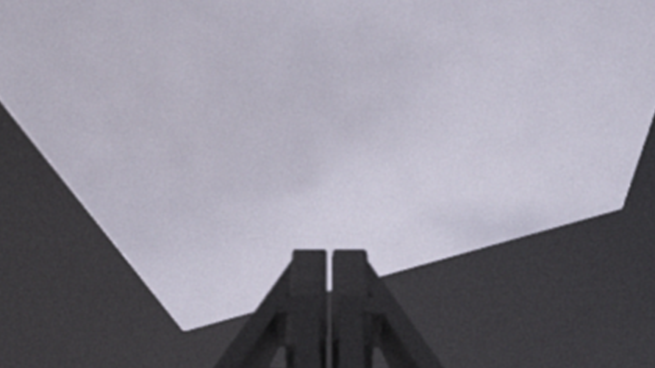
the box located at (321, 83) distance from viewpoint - 11cm
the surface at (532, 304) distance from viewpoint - 25cm
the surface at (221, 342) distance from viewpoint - 22cm
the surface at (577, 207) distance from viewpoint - 16cm
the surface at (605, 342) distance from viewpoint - 30cm
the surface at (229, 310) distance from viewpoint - 16cm
